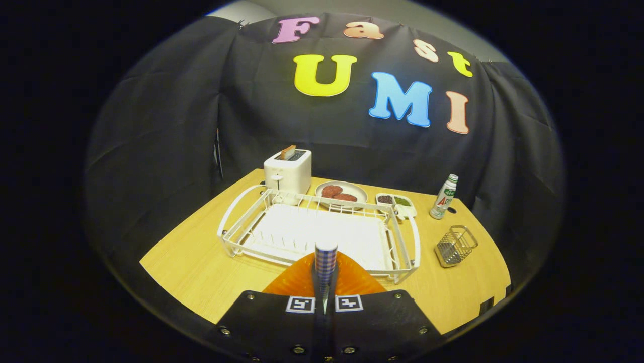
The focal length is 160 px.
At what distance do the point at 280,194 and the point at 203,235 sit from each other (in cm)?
29.8

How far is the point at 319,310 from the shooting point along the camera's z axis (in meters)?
0.06

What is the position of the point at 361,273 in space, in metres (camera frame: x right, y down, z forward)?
(0.025, 0.070, 0.101)

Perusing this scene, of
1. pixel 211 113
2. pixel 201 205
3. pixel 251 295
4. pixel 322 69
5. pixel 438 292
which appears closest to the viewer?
pixel 251 295

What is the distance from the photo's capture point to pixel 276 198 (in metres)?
0.53

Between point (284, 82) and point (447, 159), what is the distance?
1067 mm

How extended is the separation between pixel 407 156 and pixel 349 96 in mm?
485

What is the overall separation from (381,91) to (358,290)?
92.1 cm

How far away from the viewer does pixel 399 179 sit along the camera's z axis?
0.89 meters

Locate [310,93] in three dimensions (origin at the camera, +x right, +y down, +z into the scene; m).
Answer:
(-0.081, -0.558, 0.714)

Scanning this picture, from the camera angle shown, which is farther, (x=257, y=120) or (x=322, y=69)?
(x=257, y=120)

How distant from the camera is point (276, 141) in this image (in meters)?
0.83

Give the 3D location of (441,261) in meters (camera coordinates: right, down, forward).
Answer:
(0.314, 0.229, 0.323)

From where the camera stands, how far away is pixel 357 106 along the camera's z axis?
73.2 cm

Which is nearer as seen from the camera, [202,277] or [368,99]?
[202,277]

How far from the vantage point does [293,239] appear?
1.356 feet

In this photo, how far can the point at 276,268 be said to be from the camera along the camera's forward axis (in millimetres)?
318

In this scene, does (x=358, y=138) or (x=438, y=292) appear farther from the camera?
(x=358, y=138)

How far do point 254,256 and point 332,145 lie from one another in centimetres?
69.1

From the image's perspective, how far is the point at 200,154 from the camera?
2.480 ft

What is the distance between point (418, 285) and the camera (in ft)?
0.89

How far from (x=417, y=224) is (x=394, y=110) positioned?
0.65 m

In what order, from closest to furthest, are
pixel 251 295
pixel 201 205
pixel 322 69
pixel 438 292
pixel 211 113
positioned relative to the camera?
pixel 251 295 → pixel 438 292 → pixel 322 69 → pixel 211 113 → pixel 201 205
